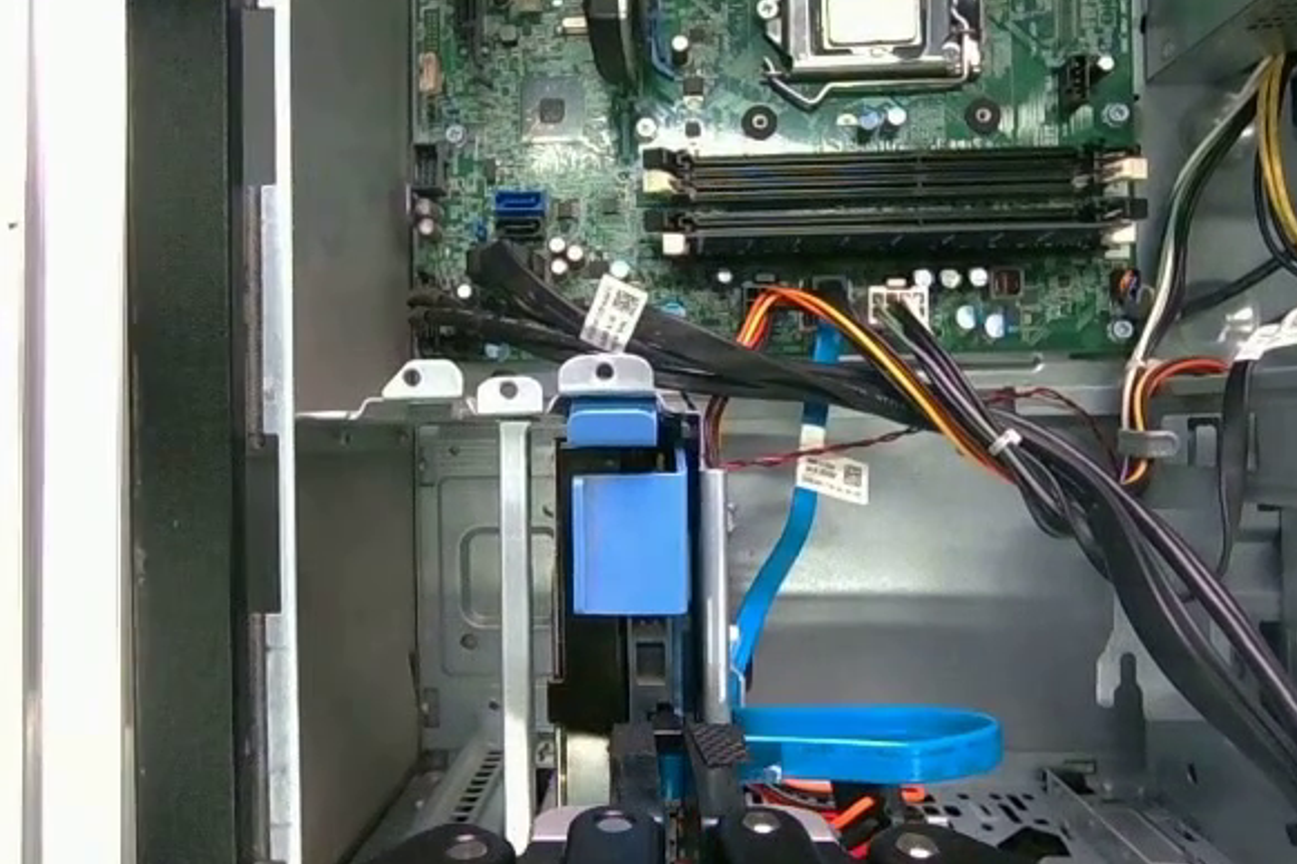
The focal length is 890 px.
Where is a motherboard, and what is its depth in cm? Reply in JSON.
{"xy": [702, 90], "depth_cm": 30.6}
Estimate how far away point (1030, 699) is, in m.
0.316
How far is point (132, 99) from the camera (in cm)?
15.4
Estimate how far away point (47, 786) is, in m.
0.341
